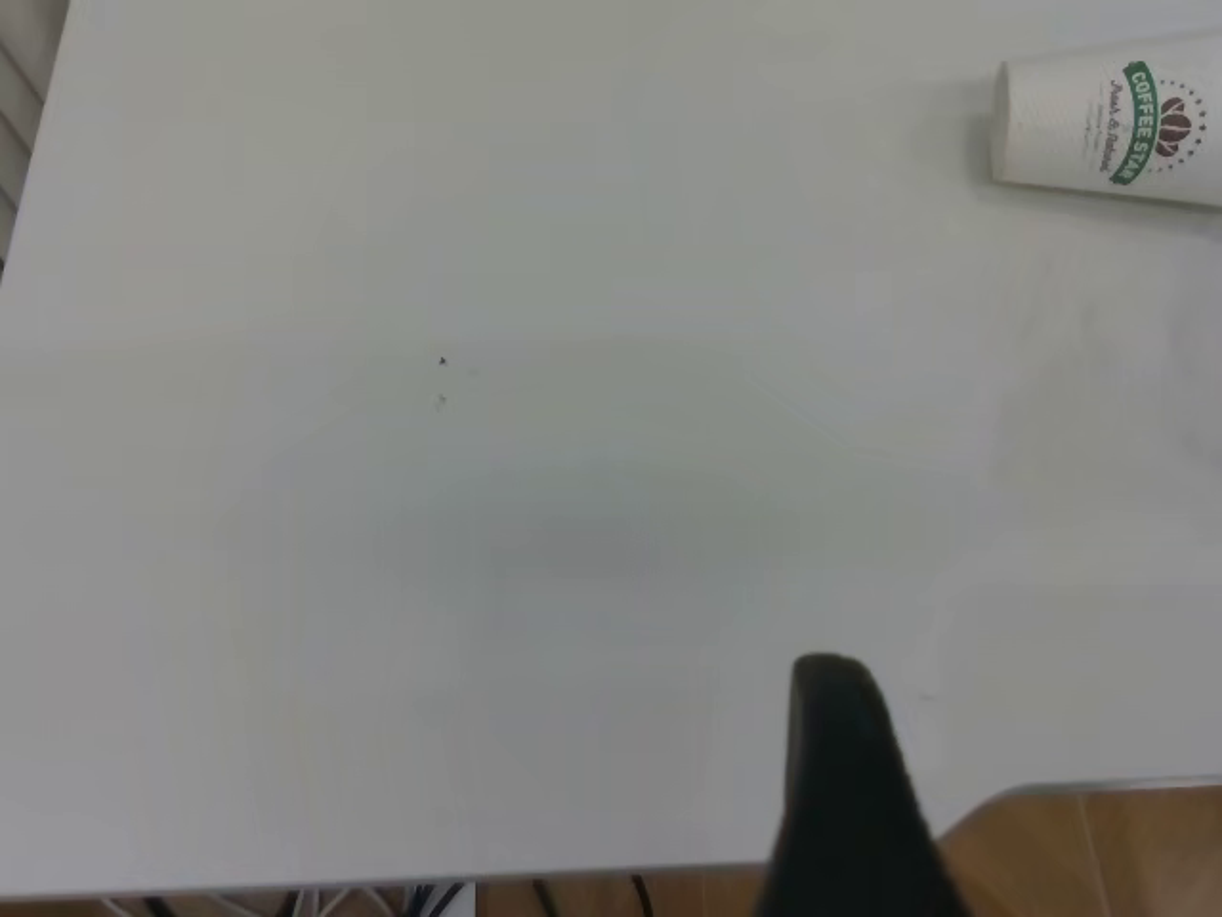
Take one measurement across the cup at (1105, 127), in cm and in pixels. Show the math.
Real size ≈ 6.7 cm
Edge pixels: (1105, 48), (1105, 195)
Apparent size = 195 - 48 = 147 px
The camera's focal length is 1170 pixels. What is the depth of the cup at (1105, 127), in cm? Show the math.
Distance from the camera = focal length × real size / apparent size = 1170 × 6.7 / 147 = 53.3 cm
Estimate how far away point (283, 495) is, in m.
0.523
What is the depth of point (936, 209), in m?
0.590
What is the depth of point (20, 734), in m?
0.478
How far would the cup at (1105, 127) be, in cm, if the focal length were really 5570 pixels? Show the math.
Distance from the camera = focal length × real size / apparent size = 5570 × 6.7 / 147 = 253.9 cm
